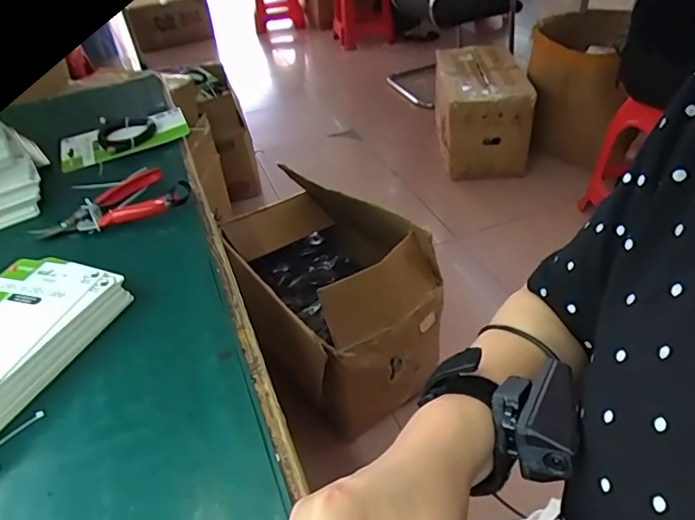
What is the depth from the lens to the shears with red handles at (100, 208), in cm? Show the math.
Edge pixels: (29, 232), (188, 183)
Physical span parallel to the image plane ≈ 19.3 cm
Span in pixels = √((188 - 29)² + (232 - 183)²) = 166 px
Focal length ≈ 510 px
Depth = focal length × physical span / span in pixels = 510 × 19.3 / 166 = 59.3 cm
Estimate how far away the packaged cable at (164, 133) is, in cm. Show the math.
Edge pixels: (59, 156), (186, 122)
Physical span parallel to the image plane ≈ 18.6 cm
Span in pixels = √((186 - 59)² + (156 - 122)²) = 131 px
Depth = focal length × physical span / span in pixels = 510 × 18.6 / 131 = 72.4 cm
